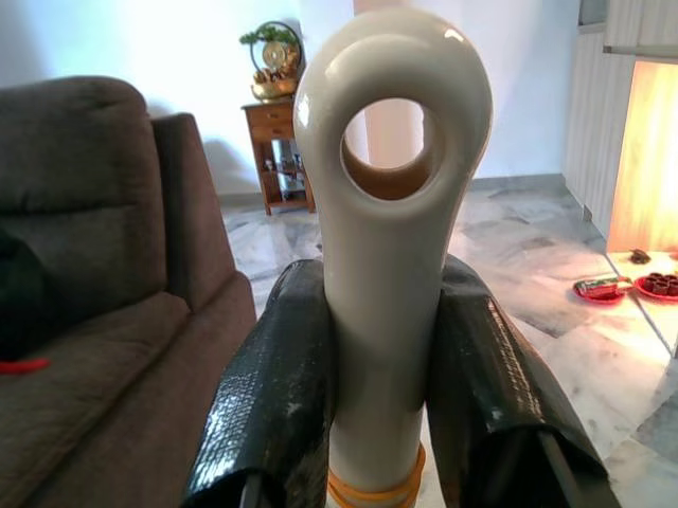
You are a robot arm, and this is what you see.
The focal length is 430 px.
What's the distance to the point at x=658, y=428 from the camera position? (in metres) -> about 1.096 metres
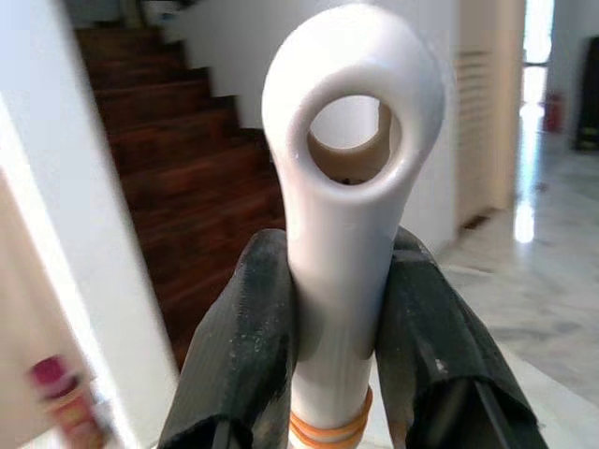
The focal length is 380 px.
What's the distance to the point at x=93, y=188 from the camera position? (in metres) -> about 0.894 metres
